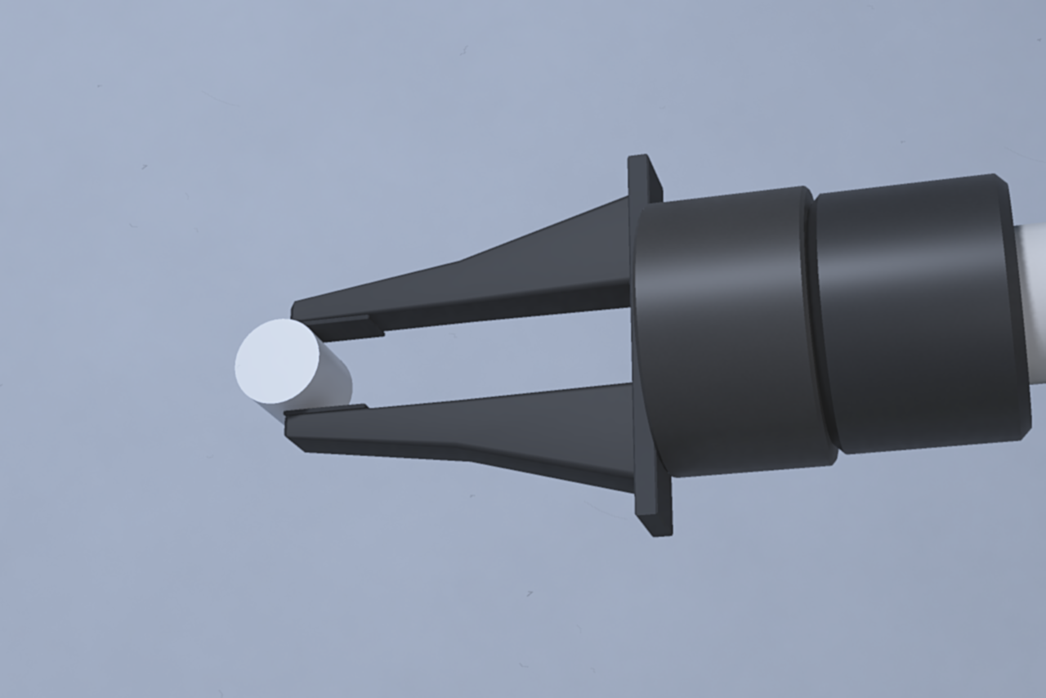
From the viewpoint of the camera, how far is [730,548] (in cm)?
76.0

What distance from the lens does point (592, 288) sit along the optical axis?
0.48 m

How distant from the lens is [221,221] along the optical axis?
814mm

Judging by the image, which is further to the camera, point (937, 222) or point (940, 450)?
point (940, 450)

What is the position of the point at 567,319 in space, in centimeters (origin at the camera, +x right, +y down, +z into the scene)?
(2.0, -1.3, 80.0)

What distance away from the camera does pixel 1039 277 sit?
0.44 m

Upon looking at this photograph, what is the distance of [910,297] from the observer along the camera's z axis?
0.43 m

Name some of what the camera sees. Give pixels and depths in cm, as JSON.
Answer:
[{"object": "cylinder", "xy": [291, 369], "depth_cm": 49.4}]

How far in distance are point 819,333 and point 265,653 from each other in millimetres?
371

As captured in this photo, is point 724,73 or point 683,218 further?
point 724,73

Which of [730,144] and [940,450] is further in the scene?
[730,144]

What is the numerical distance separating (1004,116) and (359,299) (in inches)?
17.79

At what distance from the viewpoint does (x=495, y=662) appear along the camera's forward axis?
0.74 meters

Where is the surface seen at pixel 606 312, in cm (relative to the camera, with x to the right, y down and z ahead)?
(3.8, -1.6, 80.2)

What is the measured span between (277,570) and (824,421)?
0.36 meters

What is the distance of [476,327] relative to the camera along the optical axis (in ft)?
2.62

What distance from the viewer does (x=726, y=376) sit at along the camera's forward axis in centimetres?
44.2

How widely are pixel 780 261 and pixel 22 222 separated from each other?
472 mm
